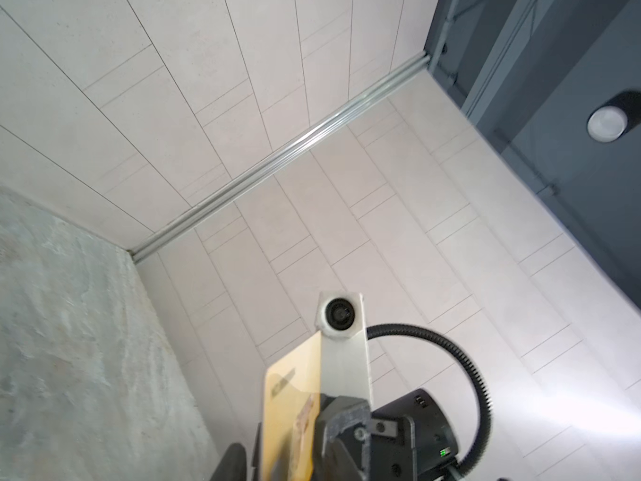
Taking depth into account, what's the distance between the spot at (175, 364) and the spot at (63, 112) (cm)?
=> They're about 50.0 cm apart.
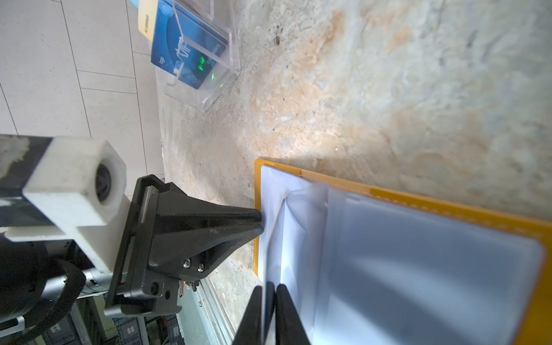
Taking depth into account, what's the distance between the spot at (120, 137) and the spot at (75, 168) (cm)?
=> They're about 62.3 cm apart.
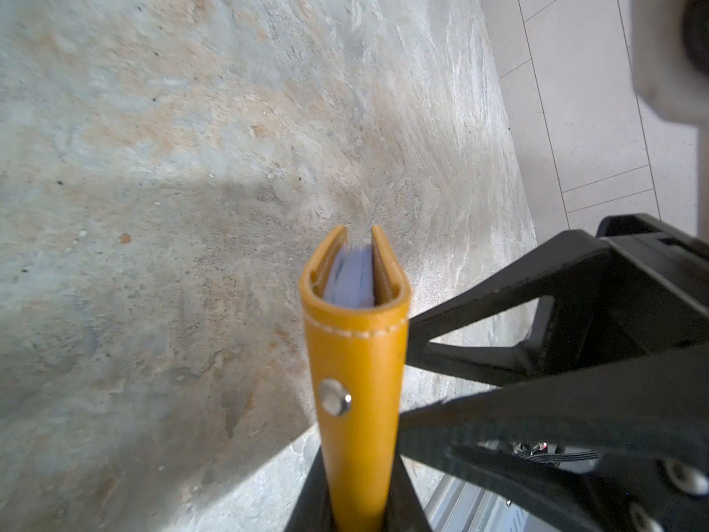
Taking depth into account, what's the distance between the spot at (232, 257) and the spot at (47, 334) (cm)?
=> They're about 6.9 cm apart.
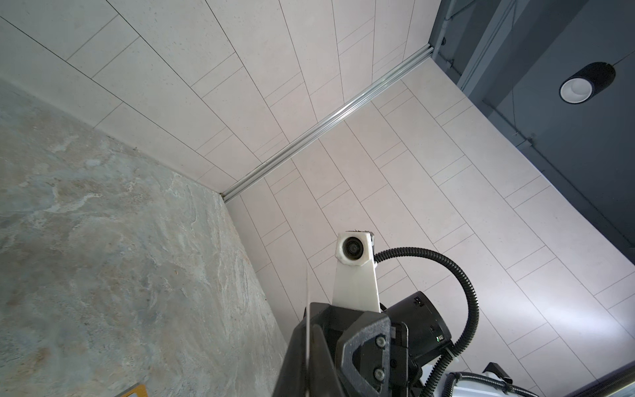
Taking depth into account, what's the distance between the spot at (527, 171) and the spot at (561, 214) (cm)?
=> They're about 14.0 cm apart.
